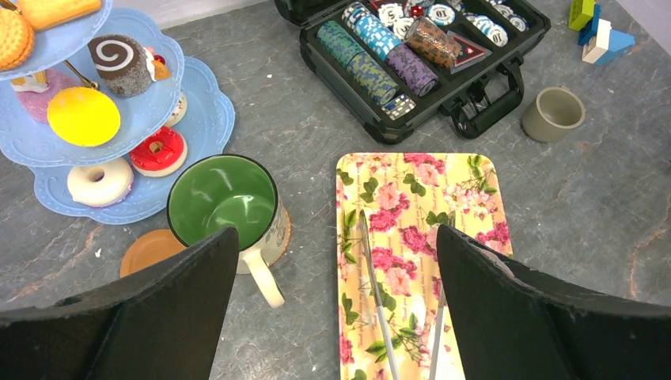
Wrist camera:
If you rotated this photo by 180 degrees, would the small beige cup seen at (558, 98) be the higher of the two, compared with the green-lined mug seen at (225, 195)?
no

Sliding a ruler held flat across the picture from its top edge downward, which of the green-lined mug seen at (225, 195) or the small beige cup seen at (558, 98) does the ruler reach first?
the small beige cup

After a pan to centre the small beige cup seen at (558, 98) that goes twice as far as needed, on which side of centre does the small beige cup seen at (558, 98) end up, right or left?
left

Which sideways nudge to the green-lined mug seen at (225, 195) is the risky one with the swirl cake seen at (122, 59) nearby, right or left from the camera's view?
left

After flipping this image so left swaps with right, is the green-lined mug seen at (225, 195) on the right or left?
right

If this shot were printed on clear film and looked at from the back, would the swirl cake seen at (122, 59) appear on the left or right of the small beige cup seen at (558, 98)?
right

